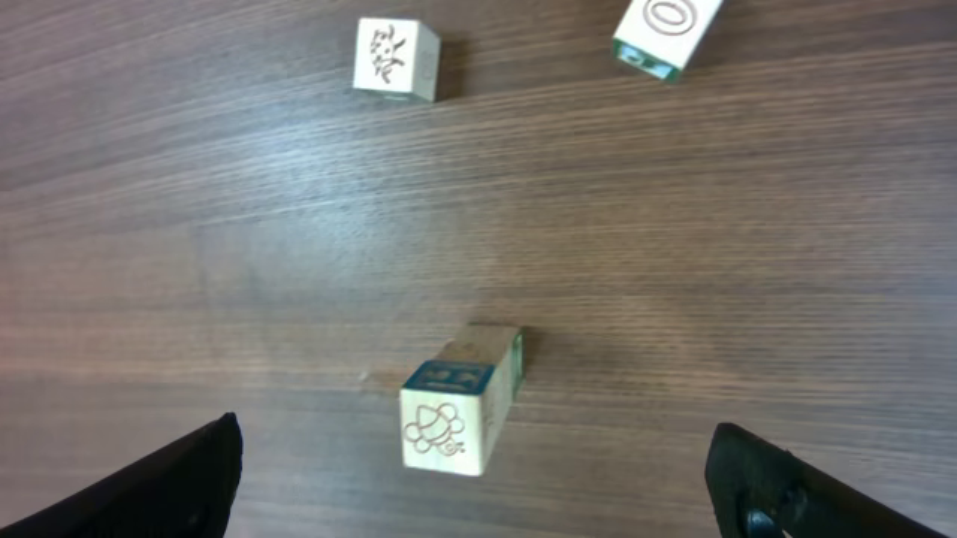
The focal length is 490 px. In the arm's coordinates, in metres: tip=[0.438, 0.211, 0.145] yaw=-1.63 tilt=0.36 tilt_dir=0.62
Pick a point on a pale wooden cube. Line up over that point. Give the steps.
Pale wooden cube: pixel (459, 390)
Going straight down, the gripper lands at: (547, 291)
Offset right in the picture ≈ -0.023 m
Offset up in the picture ≈ -0.019 m
Picture right, in the arm's axes = (cos(yaw), sin(yaw)) = (cos(-1.63), sin(-1.63)) = (-0.059, -0.998)
Picture up, in the arm's axes = (-sin(yaw), cos(yaw)) = (0.998, -0.059)
Move = offset right × picture right + offset up × picture up = -0.023 × (-0.059, -0.998) + (-0.019) × (0.998, -0.059) = (-0.018, 0.024) m
Goal = tip + move = (0.438, 0.211) + (-0.018, 0.024) = (0.420, 0.235) m
Length of the move = √((-0.018)² + 0.024²) = 0.030 m
Lined up before moving (within 0.02 m)? 0.030 ≥ 0.02, so no
